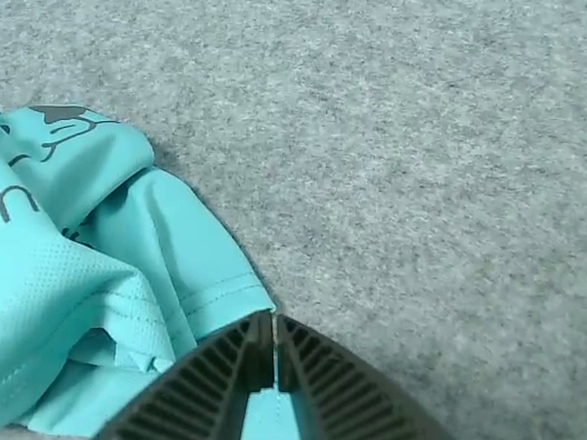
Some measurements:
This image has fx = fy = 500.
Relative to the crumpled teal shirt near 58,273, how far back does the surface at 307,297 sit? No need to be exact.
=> About 0.04 m.
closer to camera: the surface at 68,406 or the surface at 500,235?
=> The surface at 68,406.
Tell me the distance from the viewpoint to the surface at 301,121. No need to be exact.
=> About 0.23 m.
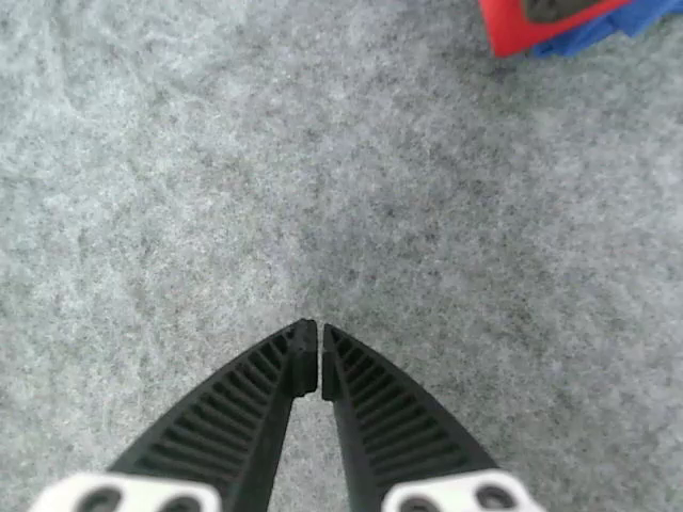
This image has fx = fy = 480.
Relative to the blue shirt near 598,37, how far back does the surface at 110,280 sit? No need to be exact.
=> About 0.04 m.
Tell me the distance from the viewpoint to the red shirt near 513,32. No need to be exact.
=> About 0.10 m.
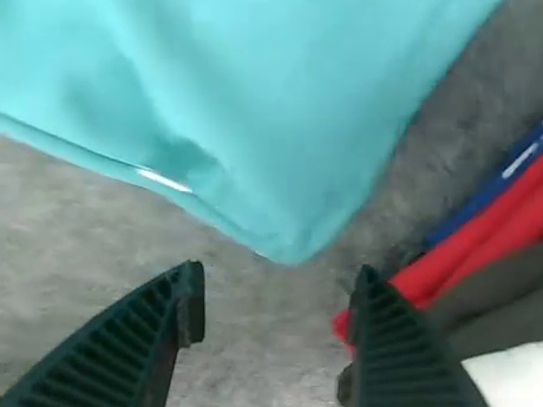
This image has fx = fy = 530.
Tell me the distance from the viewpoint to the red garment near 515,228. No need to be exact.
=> About 0.15 m.
